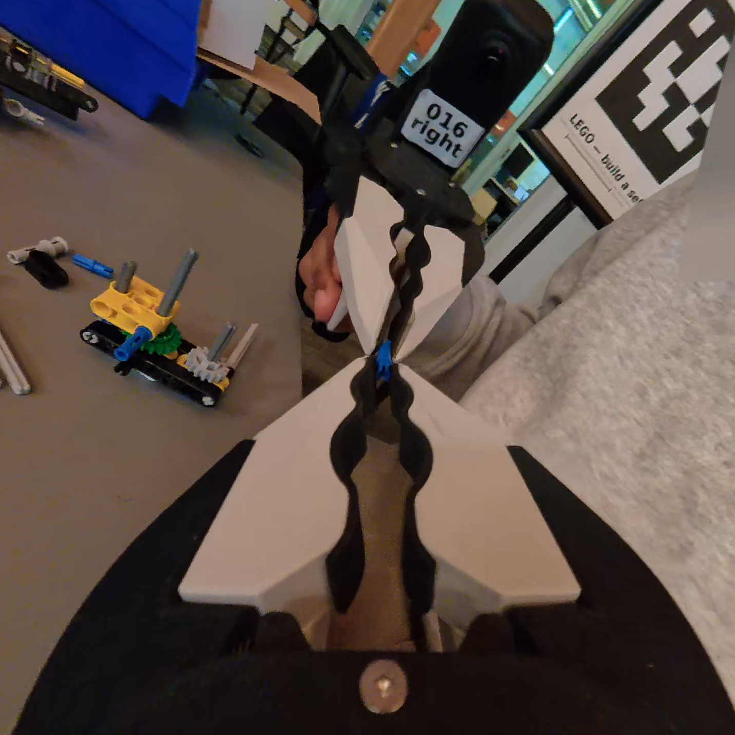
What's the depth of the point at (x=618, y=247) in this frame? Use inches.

12.3 inches

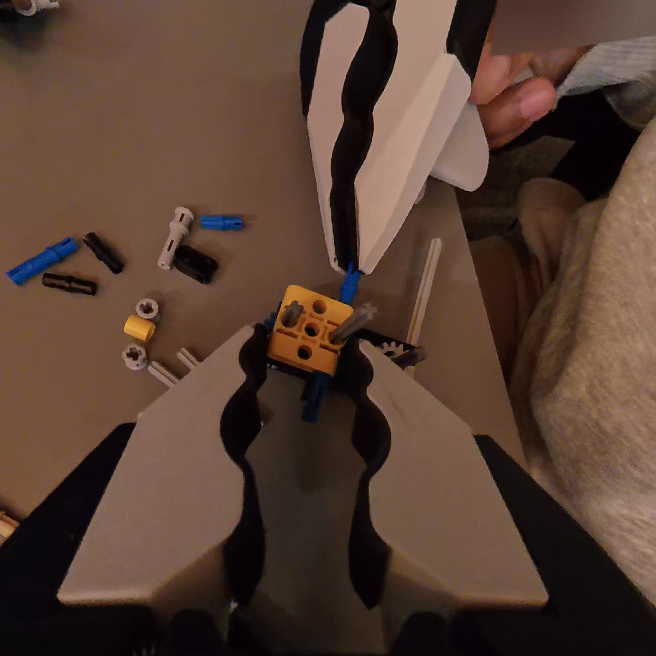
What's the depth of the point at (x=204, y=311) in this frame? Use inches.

6.7 inches

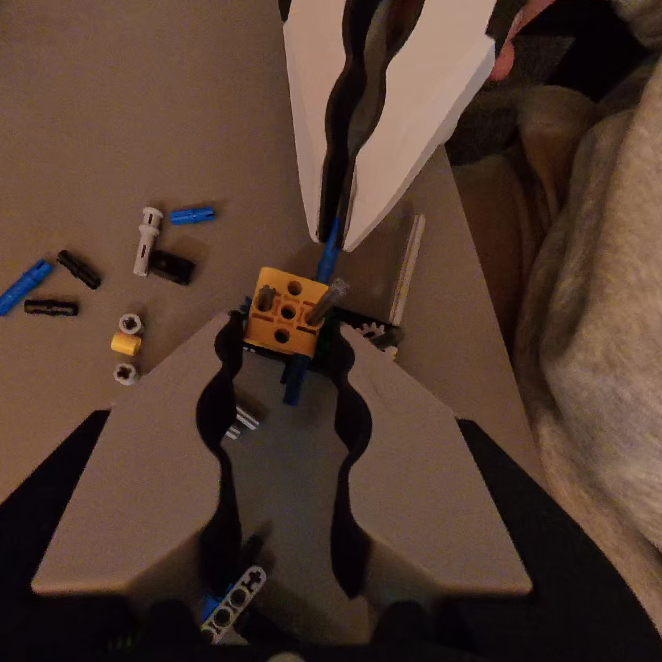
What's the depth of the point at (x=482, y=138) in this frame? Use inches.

12.9 inches

